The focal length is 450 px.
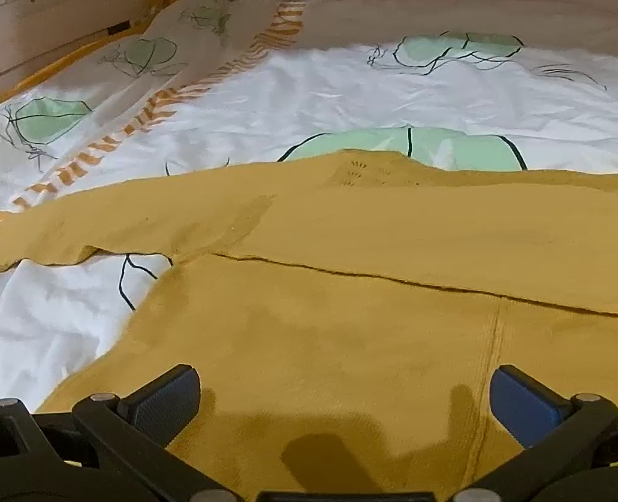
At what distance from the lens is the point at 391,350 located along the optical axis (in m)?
0.185

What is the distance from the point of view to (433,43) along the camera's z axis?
0.659m

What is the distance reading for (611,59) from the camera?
505mm

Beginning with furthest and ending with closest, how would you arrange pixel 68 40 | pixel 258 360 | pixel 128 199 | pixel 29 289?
pixel 68 40 → pixel 128 199 → pixel 29 289 → pixel 258 360

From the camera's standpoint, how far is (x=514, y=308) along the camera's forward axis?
7.35 inches

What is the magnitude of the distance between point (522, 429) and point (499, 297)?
0.109 metres

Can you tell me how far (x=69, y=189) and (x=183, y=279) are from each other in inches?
11.23

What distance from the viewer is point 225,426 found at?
16.7 centimetres

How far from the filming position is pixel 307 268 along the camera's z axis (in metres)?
0.250

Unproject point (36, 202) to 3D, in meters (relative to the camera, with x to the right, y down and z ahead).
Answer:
(-0.307, -0.056, 0.433)

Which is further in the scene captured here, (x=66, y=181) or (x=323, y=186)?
(x=66, y=181)

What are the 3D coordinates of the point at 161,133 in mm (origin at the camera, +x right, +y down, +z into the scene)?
(-187, -147, 529)

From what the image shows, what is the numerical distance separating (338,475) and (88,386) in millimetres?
131

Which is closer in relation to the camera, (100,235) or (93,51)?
(100,235)

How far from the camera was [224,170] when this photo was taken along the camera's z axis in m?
0.384

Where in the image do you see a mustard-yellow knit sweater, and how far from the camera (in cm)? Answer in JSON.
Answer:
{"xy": [463, 246], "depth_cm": 23.1}

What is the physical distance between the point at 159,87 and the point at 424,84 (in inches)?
17.61

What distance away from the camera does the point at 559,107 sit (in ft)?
1.205
